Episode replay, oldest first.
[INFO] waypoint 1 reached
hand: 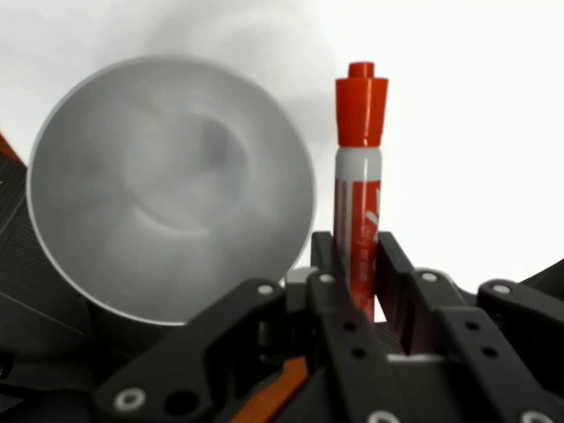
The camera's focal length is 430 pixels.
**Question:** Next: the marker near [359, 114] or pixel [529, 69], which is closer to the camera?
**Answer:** The marker near [359, 114] is in front.

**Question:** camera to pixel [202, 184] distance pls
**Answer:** Looks like 12.7 inches.

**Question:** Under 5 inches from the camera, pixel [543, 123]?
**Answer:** no

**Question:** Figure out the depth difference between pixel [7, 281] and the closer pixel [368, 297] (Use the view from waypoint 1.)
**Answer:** Just about 38.2 inches.

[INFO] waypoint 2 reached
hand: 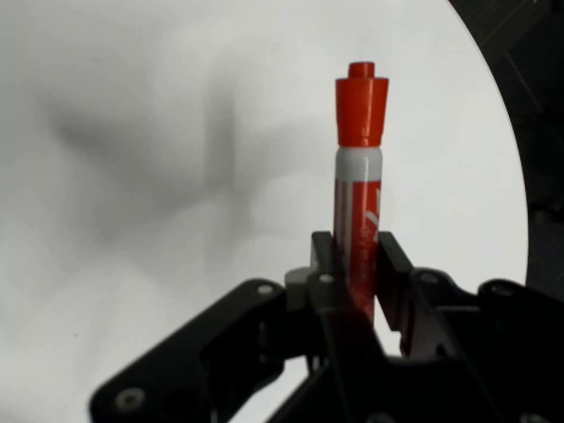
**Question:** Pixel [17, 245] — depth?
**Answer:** It's roughly 9.5 inches from the lens.

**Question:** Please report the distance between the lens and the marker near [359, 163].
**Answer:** 5.8 inches.

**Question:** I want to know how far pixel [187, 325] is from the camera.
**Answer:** Pixel [187, 325] sits about 4.1 inches away.

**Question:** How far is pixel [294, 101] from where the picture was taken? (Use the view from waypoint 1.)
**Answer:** I'd say 12.2 inches.

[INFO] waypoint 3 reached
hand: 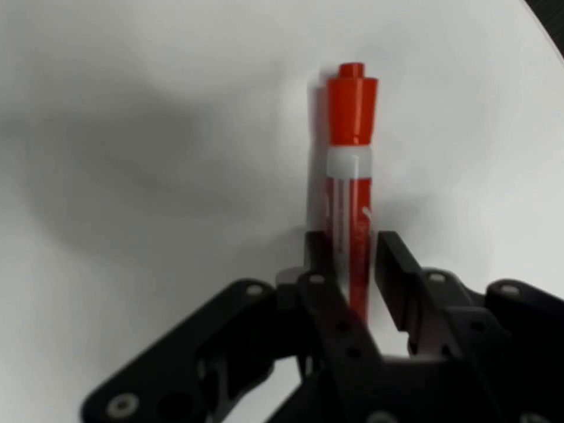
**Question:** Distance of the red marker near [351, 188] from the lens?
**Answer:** It's 6.1 inches away.

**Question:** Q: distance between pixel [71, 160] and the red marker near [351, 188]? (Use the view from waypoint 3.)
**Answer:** 3.9 inches

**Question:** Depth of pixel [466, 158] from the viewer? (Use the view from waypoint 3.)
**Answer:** The depth is 7.1 inches.

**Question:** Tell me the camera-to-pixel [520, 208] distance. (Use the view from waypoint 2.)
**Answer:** Roughly 13.0 inches from the viewpoint.

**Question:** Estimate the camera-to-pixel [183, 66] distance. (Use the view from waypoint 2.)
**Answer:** Looks like 9.4 inches.

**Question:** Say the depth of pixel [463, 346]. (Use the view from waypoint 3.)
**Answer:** It's about 3.6 inches away.

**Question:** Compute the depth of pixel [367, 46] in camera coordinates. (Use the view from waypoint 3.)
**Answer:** The camera is 6.3 inches from pixel [367, 46].

